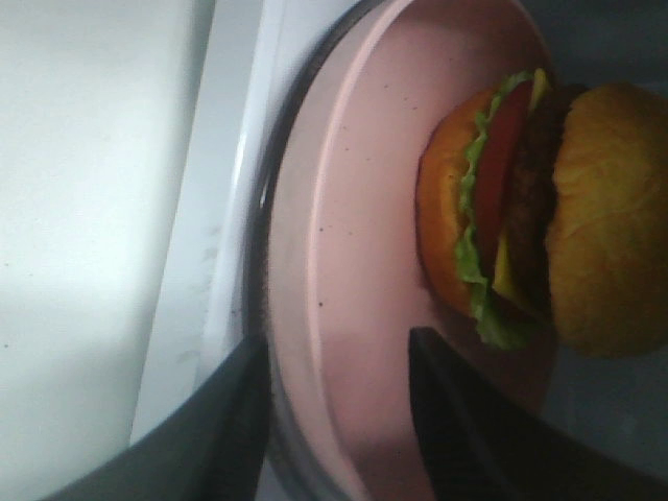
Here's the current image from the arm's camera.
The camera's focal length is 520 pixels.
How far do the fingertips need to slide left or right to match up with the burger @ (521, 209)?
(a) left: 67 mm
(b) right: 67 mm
(b) right: 67 mm
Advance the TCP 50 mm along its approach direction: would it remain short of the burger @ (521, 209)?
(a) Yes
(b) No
(a) Yes
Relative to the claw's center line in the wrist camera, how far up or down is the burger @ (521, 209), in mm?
Up: 14 mm
